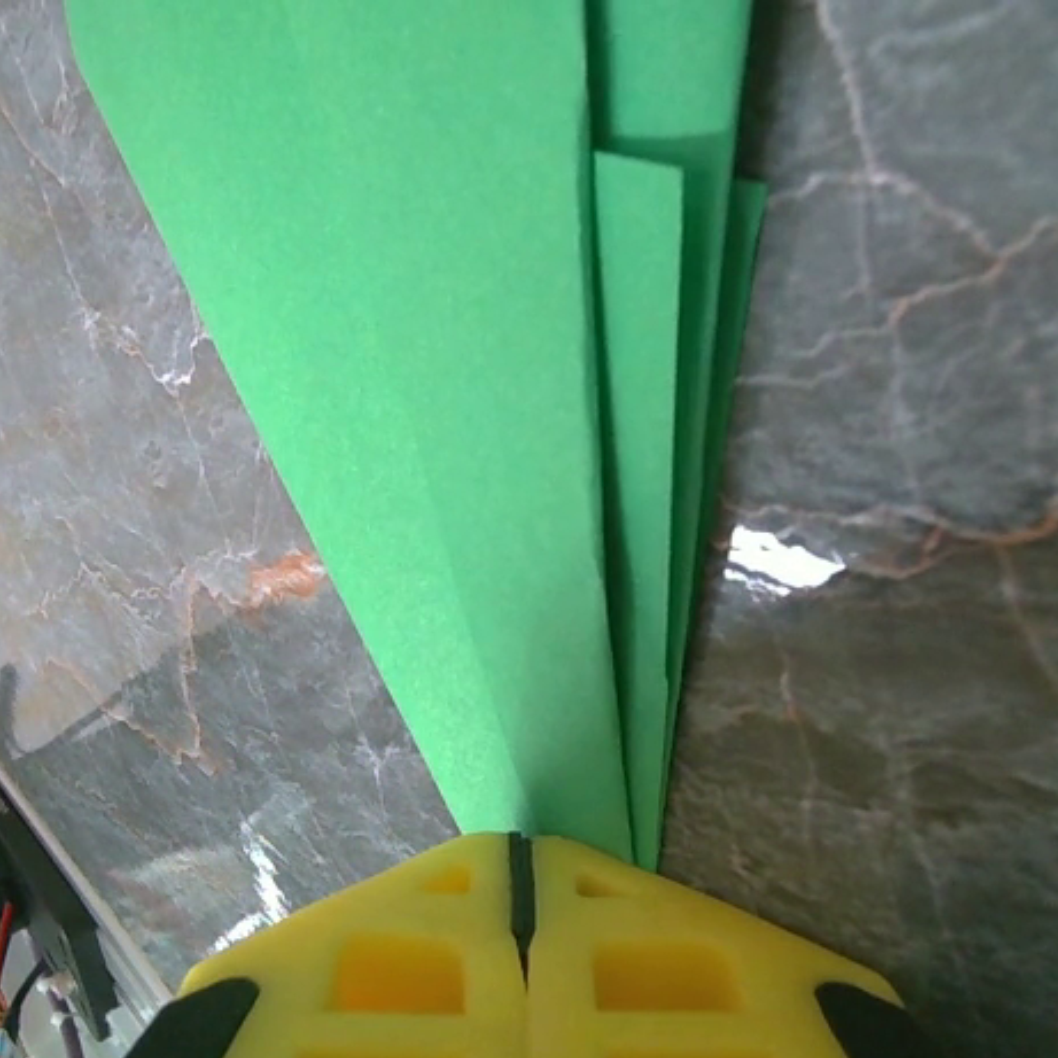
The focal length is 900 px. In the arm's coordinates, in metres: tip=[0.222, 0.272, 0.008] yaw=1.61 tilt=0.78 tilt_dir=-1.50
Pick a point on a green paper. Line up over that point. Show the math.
Green paper: at (639, 193)
Going straight down, the gripper lands at: (546, 878)
Offset right in the image ≈ 0.010 m
Offset up in the image ≈ 0.069 m
Image right, in the arm's axes = (cos(yaw), sin(yaw)) = (cos(1.61), sin(1.61)) = (-0.039, 0.999)
Image up, in the arm's axes = (-sin(yaw), cos(yaw)) = (-0.999, -0.039)
Move = offset right × image right + offset up × image up = 0.010 × (-0.039, 0.999) + 0.069 × (-0.999, -0.039) = (-0.069, 0.007) m
New position = tip + move = (0.222, 0.272) + (-0.069, 0.007) = (0.153, 0.279) m
Distance to move = √((-0.069)² + 0.007²) = 0.069 m
Lined up before the move (within 0.02 m)? 0.069 ≥ 0.02, so no
